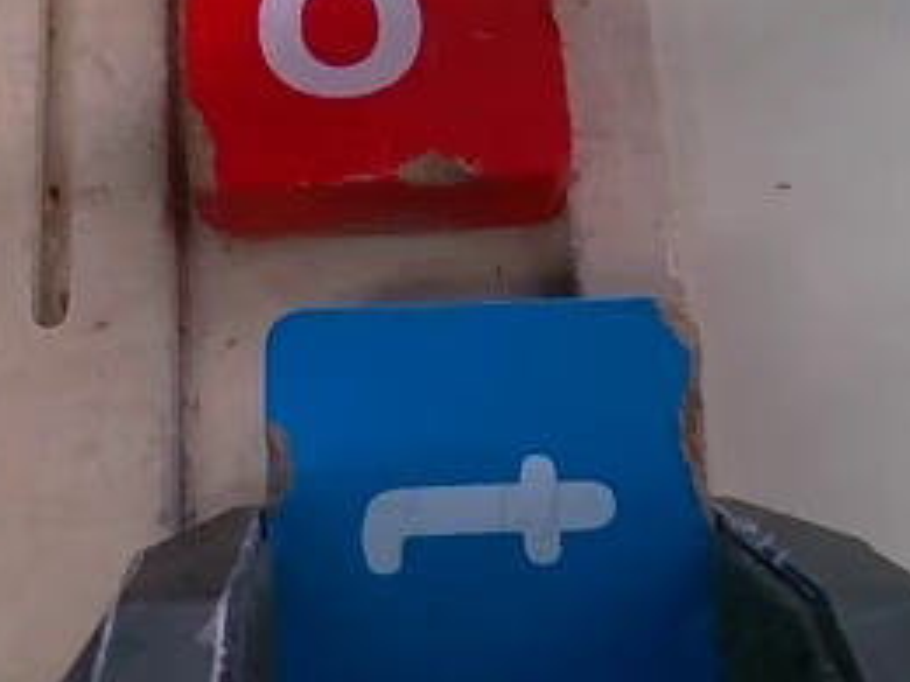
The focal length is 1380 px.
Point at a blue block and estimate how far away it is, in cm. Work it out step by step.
Position in the image: (491, 547)
Opposite edges: (271, 531), (704, 516)
Span in pixels = sqrt((704 - 271)**2 + (531 - 516)**2) = 433 px
Actual span ~ 2.9 cm
Distance from the camera = focal length * actual span / span in pixels = 1380 * 2.9 / 433 = 9.2 cm
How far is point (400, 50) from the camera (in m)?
0.110
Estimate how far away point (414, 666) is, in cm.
9.0
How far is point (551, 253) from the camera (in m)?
0.112
